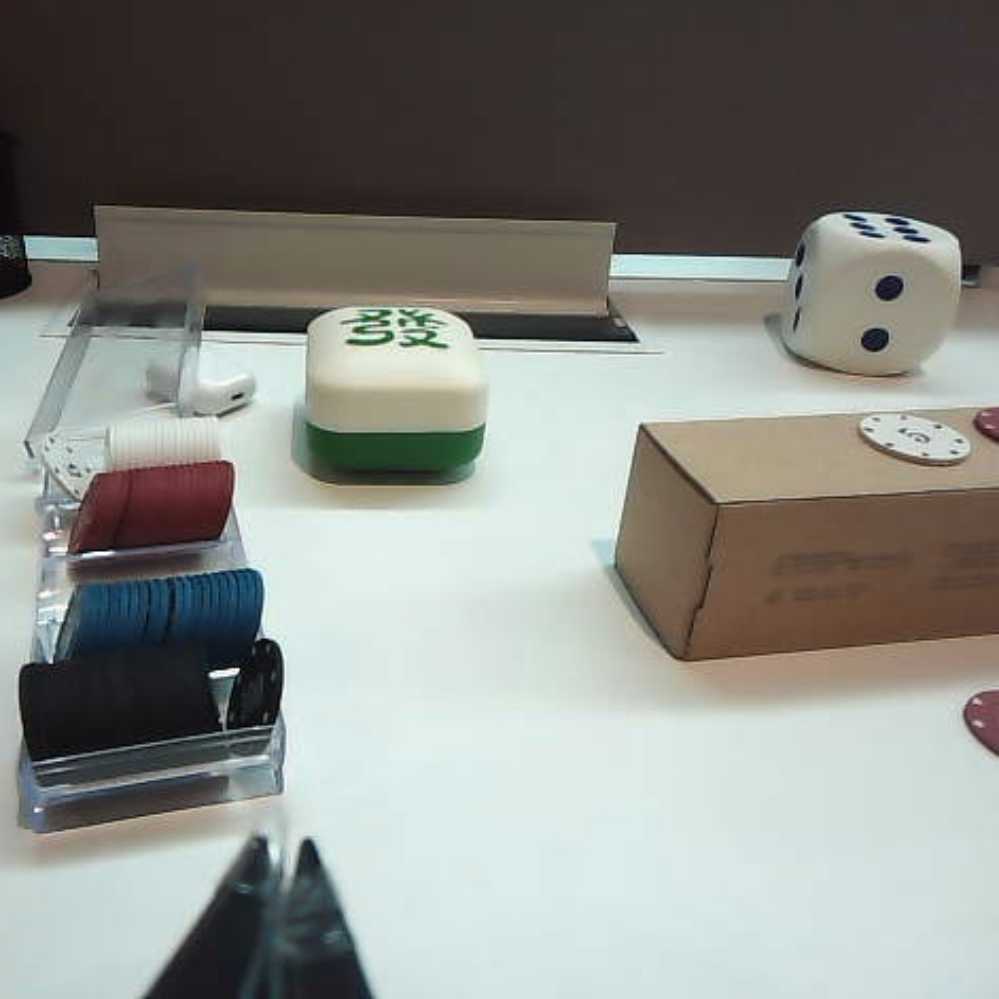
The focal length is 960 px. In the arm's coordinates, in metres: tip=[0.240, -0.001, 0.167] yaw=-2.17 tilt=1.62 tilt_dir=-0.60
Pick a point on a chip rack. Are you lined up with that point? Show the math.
Chip rack: pixel (153, 681)
Spot straight below the gripper: below the image
Offset right in the image ≈ -0.056 m
Offset up in the image ≈ 0.156 m
Image right, in the arm's axes = (cos(yaw), sin(yaw)) = (cos(-2.17), sin(-2.17)) = (-0.564, -0.826)
Image up, in the arm's axes = (-sin(yaw), cos(yaw)) = (0.826, -0.564)
Move = offset right × image right + offset up × image up = -0.056 × (-0.564, -0.826) + 0.156 × (0.826, -0.564) = (0.160, -0.042) m
New position = tip + move = (0.240, -0.001) + (0.160, -0.042) = (0.400, -0.043) m
Length of the move = √(0.160² + (-0.042)²) = 0.165 m
Lined up (within 0.02 m)? 0.165 ≥ 0.02, so no
